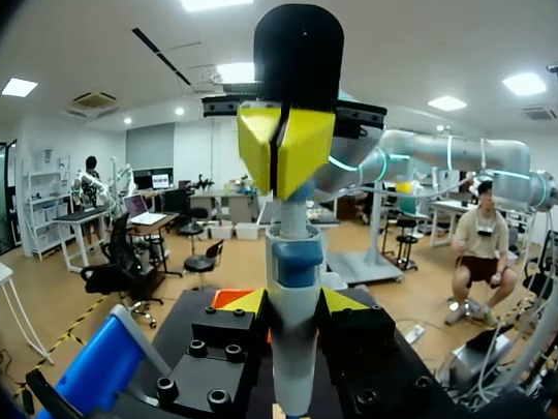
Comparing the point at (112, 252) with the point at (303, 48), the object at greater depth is the point at (112, 252).
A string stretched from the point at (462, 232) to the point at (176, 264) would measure 3.24 m.
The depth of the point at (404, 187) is 4.06 m.
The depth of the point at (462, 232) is 1.35 m.
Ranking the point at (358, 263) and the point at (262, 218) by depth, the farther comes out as the point at (358, 263).
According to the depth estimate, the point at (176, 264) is 2.66 m from the camera.
